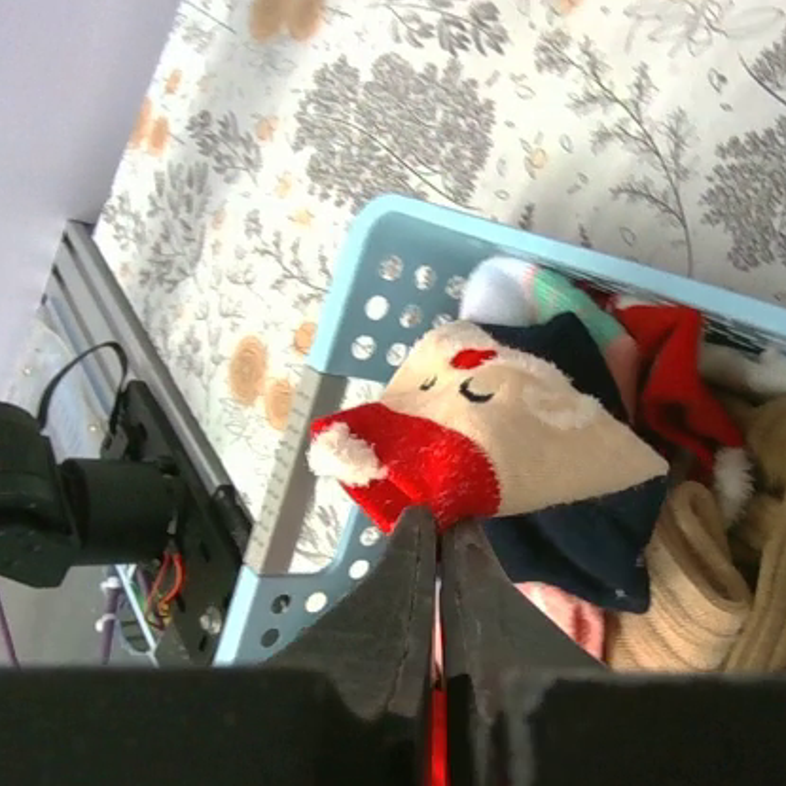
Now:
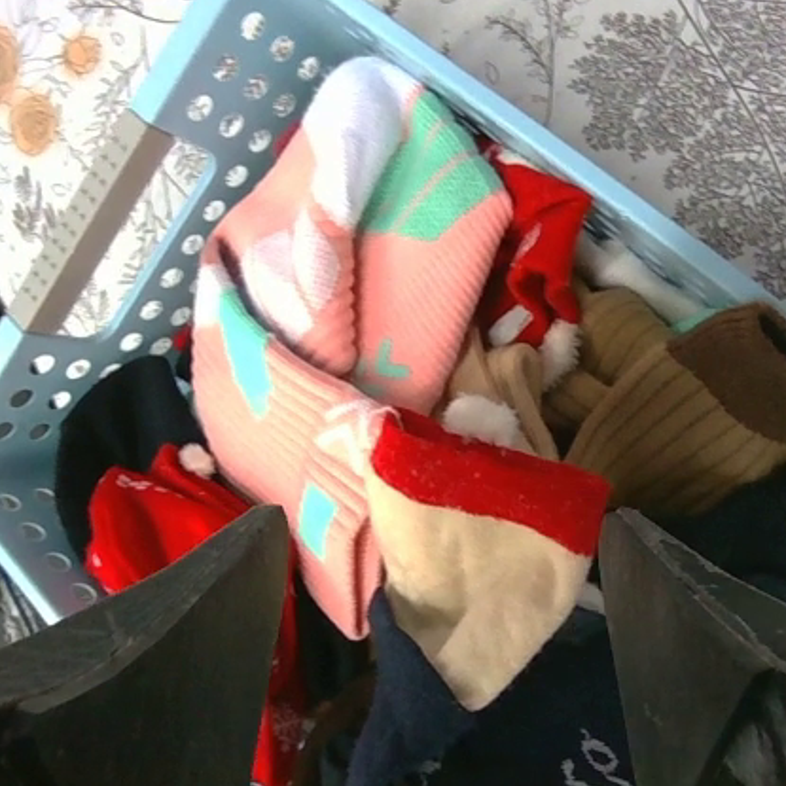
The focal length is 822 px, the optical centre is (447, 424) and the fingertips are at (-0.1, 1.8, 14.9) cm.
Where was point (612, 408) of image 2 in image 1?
out of view
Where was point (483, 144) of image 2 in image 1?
[602, 298]
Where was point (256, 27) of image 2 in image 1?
[392, 267]
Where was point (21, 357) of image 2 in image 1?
[262, 598]
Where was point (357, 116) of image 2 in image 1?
[481, 311]
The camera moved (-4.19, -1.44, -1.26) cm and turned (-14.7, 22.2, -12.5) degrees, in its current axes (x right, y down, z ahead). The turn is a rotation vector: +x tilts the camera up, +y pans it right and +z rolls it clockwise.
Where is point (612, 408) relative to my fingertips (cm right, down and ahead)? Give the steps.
Match in image 1: out of view, so can't triangulate
Estimated depth ≈ 21.0 cm
Right of the camera = (x − centre x) × depth ÷ focal length = (612 − 447) × 21.0 ÷ 822 = 4.2 cm
Down from the camera = (y − centre y) × depth ÷ focal length = (408 − 424) × 21.0 ÷ 822 = -0.4 cm
From the fingertips = (right, down, depth) − fingertips = (4.2, -0.4, 21.0) − (-0.1, 1.8, 14.9) = (4.3, -2.2, 6.1) cm
Between the fingers? no
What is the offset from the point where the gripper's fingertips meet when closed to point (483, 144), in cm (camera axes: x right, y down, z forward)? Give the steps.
Match in image 1: (602, 298)
Lens distortion: small
With the camera's turn undone = (602, 298) rotated by (14.7, -22.2, 12.5) degrees = (330, 72)
Shift in x = 330 − 483 = -153 px
Pixels from centre = 330 − 447 = -117 px
Depth = (focal length × move right − pixels from centre × move ahead) ÷ shift = (822 × (-4.19) − (-117) × (-1.26)) ÷ (-153) = (-3444.18 − 147.42) ÷ (-153) = -3591.6 ÷ (-153) = 23.5 cm
Right of the camera = (x − centre x) × depth ÷ focal length = (483 − 447) × 23.5 ÷ 822 = 1.0 cm
Down from the camera = (y − centre y) × depth ÷ focal length = (144 − 424) × 23.5 ÷ 822 = -8.0 cm
From the fingertips = (right, down, depth) − fingertips = (1.0, -8.0, 23.5) − (-0.1, 1.8, 14.9) = (1.1, -9.8, 8.6) cm
Between the fingers? no
